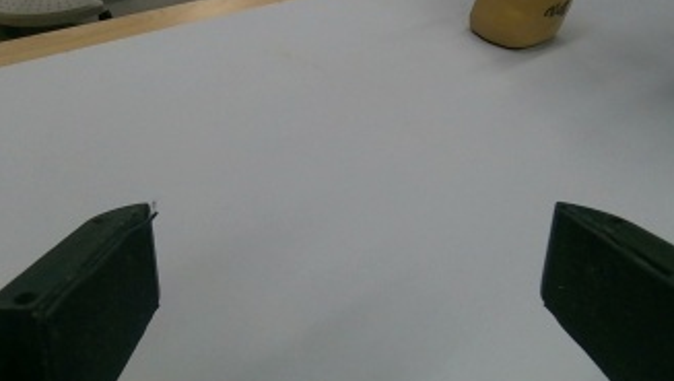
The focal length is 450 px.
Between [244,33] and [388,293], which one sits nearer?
[388,293]

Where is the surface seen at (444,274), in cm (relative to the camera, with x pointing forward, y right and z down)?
(22.0, 5.1, 4.1)

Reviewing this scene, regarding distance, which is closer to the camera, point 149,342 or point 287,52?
point 149,342

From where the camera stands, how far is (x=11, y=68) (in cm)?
33.1

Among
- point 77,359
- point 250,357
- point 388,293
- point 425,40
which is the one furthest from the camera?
point 425,40

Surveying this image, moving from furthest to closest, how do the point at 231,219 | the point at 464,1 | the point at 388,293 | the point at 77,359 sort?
the point at 464,1 → the point at 231,219 → the point at 388,293 → the point at 77,359

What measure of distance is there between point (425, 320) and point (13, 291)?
17.1 cm

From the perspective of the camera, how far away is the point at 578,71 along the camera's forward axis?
14.89 inches

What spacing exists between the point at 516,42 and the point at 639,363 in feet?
1.198

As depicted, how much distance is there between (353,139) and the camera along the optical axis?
29.3 cm

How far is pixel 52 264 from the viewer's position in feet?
0.217

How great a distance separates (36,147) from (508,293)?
283mm

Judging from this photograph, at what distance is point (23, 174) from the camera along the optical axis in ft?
0.814

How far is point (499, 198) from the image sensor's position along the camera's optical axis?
0.262 meters

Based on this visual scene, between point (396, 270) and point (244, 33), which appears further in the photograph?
point (244, 33)

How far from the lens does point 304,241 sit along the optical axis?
229 millimetres

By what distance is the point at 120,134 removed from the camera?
0.920 ft

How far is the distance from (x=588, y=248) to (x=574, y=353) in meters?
0.136

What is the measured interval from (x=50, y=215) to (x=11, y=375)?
20.2 cm

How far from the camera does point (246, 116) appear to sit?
0.304 m

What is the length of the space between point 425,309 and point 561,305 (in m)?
0.116

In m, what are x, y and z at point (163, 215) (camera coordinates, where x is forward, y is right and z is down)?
(0.234, -0.093, 0.013)

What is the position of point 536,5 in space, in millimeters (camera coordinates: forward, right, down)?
(372, 159, -149)
